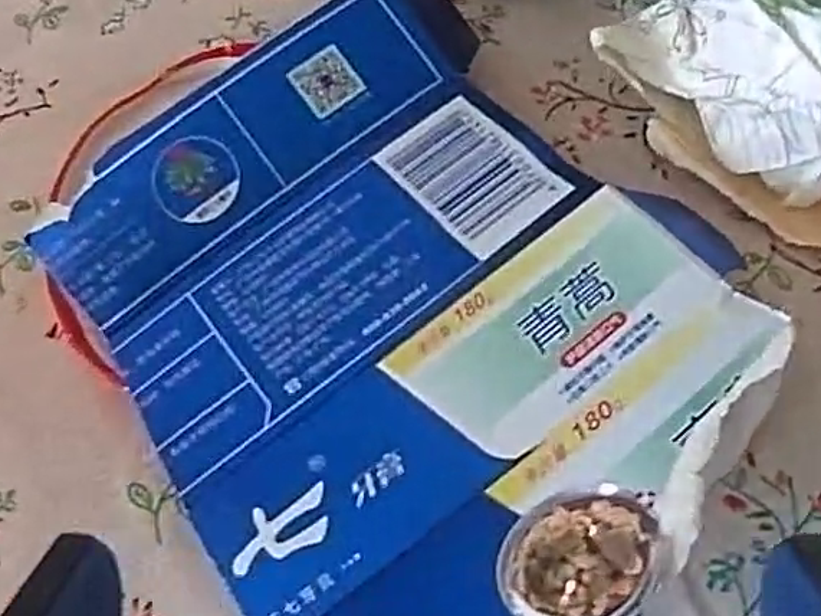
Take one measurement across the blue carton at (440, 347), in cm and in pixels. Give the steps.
Real size ≈ 12.3 cm
Endpoints: (222, 575), (596, 185)
Size in the image = √((596 - 222)² + (575 - 185)²) = 540 px
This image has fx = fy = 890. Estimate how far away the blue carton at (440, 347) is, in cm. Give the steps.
Depth = focal length · real size / size in the image = 890 · 12.3 / 540 = 20.3 cm
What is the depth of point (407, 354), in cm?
19.2
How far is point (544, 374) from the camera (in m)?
0.184
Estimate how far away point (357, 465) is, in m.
0.181
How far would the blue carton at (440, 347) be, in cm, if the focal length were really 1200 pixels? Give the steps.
Depth = focal length · real size / size in the image = 1200 · 12.3 / 540 = 27.3 cm
